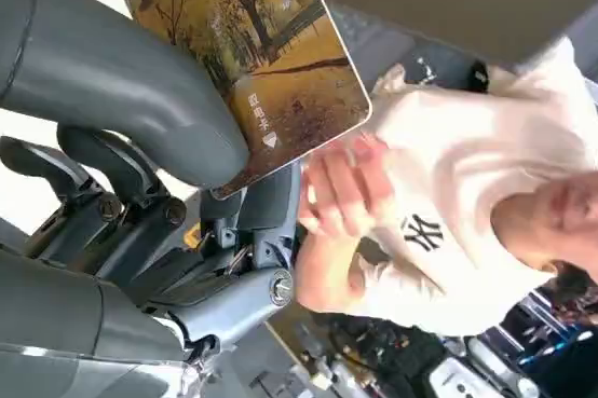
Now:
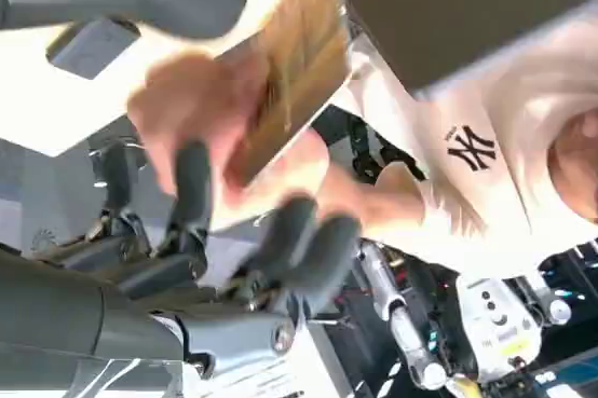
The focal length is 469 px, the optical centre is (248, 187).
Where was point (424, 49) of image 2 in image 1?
[505, 40]
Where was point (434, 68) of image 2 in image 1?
[519, 47]
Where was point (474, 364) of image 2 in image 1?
out of view
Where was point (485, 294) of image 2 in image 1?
[460, 388]
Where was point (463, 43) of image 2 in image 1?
[530, 31]
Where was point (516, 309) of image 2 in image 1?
[492, 396]
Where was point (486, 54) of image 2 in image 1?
[549, 32]
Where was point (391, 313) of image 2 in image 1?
out of view
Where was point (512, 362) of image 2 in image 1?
out of view
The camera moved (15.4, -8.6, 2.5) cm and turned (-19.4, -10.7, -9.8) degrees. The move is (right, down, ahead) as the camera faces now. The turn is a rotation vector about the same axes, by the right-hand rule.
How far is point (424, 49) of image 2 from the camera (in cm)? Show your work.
Same point in image 1: (505, 40)
Lens distortion: small
With the camera's turn undone = (505, 40) rotated by (19.4, 10.7, 9.8) degrees = (748, -130)
Shift in x = 748 - 424 = 324 px
Pixels from centre = 748 - 248 = 500 px
Depth = (focal length * move right - pixels from centre * move ahead) / shift = (469 * 15.4 - 500 * 2.5) / 324 = (7222.6 - 1250) / 324 = 5972.6 / 324 = 18.4 cm
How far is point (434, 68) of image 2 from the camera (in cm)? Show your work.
Same point in image 1: (519, 47)
Lens distortion: small
With the camera's turn undone = (519, 47) rotated by (19.4, 10.7, 9.8) degrees = (764, -117)
Shift in x = 764 - 434 = 330 px
Pixels from centre = 764 - 248 = 516 px
Depth = (focal length * move right - pixels from centre * move ahead) / shift = (469 * 15.4 - 516 * 2.5) / 330 = (7222.6 - 1290) / 330 = 5932.6 / 330 = 18.0 cm
